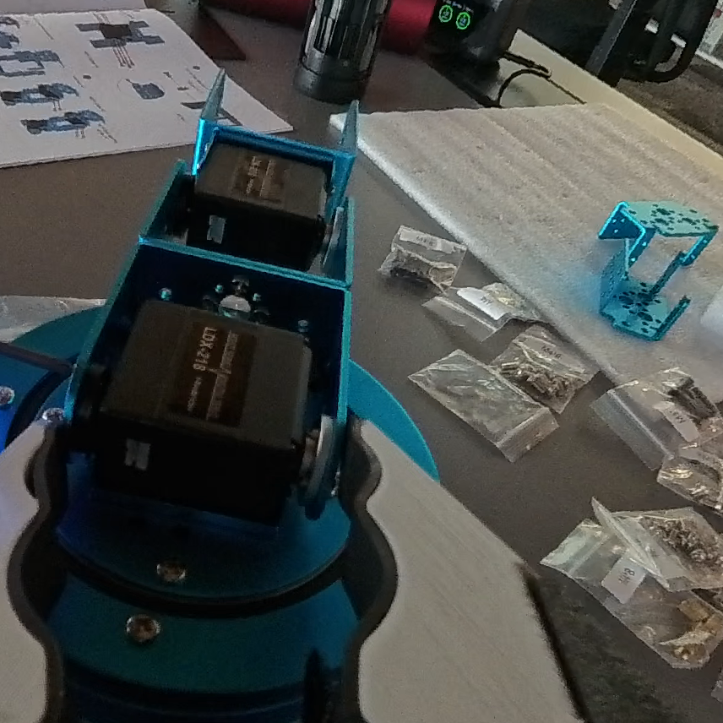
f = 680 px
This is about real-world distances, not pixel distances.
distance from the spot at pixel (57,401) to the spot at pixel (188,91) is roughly 40.7 centimeters
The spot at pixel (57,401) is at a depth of 15.9 centimeters.
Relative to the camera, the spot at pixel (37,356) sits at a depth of 14.9 centimeters.
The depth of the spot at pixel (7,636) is 7.0 centimeters.
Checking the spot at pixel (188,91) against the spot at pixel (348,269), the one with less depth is the spot at pixel (348,269).
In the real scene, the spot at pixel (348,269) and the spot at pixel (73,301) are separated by 16.5 centimeters, point to point.
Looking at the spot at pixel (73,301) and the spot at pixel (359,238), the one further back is the spot at pixel (359,238).
